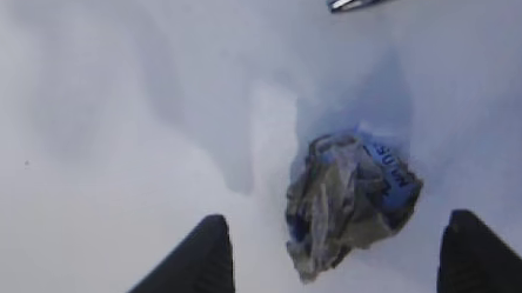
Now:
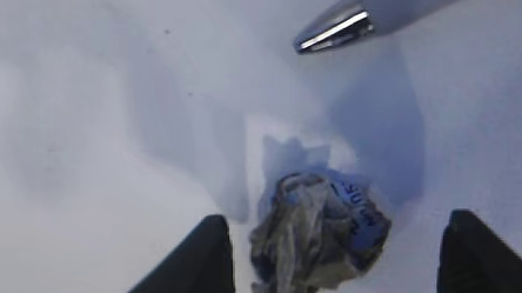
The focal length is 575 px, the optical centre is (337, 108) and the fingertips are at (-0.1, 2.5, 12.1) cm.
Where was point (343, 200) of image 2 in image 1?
[375, 161]
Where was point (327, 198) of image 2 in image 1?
[360, 158]
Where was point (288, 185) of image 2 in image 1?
[321, 146]
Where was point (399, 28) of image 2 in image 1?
out of view
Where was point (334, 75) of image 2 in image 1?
[365, 36]
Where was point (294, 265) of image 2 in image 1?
[327, 225]
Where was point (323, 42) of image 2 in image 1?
[354, 2]
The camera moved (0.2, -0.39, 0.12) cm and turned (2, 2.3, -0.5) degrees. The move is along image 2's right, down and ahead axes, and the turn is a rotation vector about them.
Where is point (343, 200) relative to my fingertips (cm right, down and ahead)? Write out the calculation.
In image 1: (375, 161)
Lens distortion: small
Without the rotation = (375, 161) rotated by (-2, -2.3, 0.5) degrees = (351, 181)
Shift in y = 181 - 200 = -19 px
Pixels from centre = 181 - 108 = 73 px
Depth = (focal length × move down - pixels from centre × move ahead) / shift = (575 × (-0.39) - 73 × 0.12) / (-19) = (-224.25 - 8.76) / (-19) = -233.01 / (-19) = 12.3 cm
Right of the camera = (x - centre x) × depth / focal length = (343 - 337) × 12.3 / 575 = 0.1 cm
Down from the camera = (y - centre y) × depth / focal length = (200 - 108) × 12.3 / 575 = 2.0 cm
Offset = (right, down, depth) - fingertips = (0.1, 2.0, 12.3) - (-0.1, 2.5, 12.1) = (0.2, -0.5, 0.2) cm
Between the fingers? yes
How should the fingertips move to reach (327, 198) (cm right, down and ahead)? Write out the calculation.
In image 1: (360, 158)
Lens distortion: small
Without the rotation = (360, 158) rotated by (-2, -2.3, 0.5) degrees = (336, 178)
Shift in y = 178 - 198 = -20 px
Pixels from centre = 178 - 108 = 70 px
Depth = (focal length × move down - pixels from centre × move ahead) / shift = (575 × (-0.39) - 70 × 0.12) / (-20) = (-224.25 - 8.4) / (-20) = -232.65 / (-20) = 11.6 cm
Right of the camera = (x - centre x) × depth / focal length = (327 - 337) × 11.6 / 575 = -0.2 cm
Down from the camera = (y - centre y) × depth / focal length = (198 - 108) × 11.6 / 575 = 1.8 cm
Offset = (right, down, depth) - fingertips = (-0.2, 1.8, 11.6) - (-0.1, 2.5, 12.1) = (-0.1, -0.7, -0.5) cm
Between the fingers? yes
